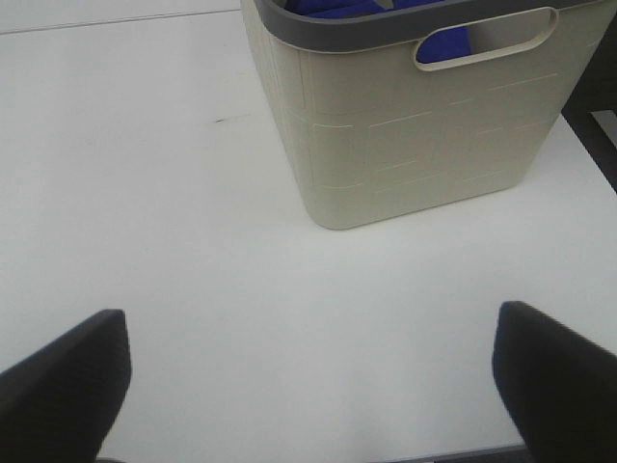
Hey, which is nearer the camera, the spot at pixel (540,60) or the spot at pixel (601,413)?
The spot at pixel (601,413) is in front.
Depth estimate for the spot at pixel (199,83), please. [centimetres]
58.9 cm.
Which is farther away in this picture, the spot at pixel (188,266) or the spot at pixel (251,435)?
My answer is the spot at pixel (188,266).
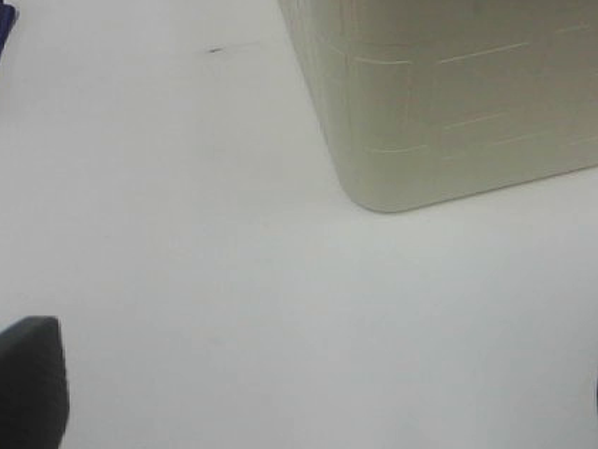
Hey, which is nearer the camera, the spot at pixel (12,67) or the spot at pixel (533,216)?
The spot at pixel (533,216) is in front.
Depth estimate for the spot at pixel (573,280), please. [centimetres]
40.4 cm.
Which is farther away in this picture, the spot at pixel (320,279) or the spot at pixel (61,414)?
My answer is the spot at pixel (320,279).
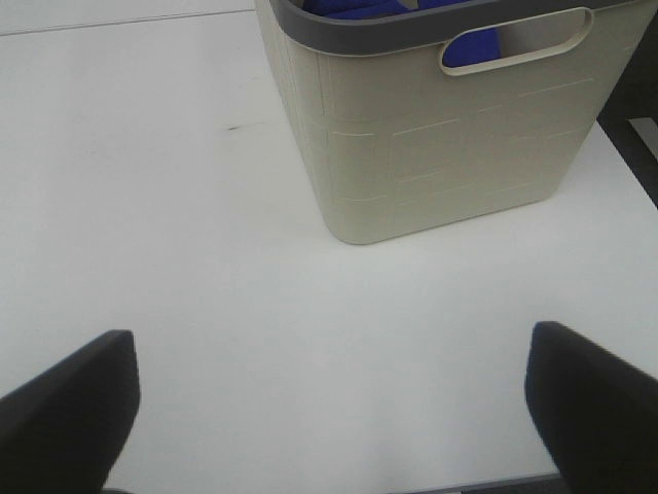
Hey, which is nearer the camera, the spot at pixel (245,360) or the spot at pixel (118,130)?
The spot at pixel (245,360) is in front.
Depth estimate for the spot at pixel (358,466), please. [centimetres]
33.2 cm.
Which is farther away in this picture, the spot at pixel (451,19) or the spot at pixel (464,450)?
My answer is the spot at pixel (464,450).
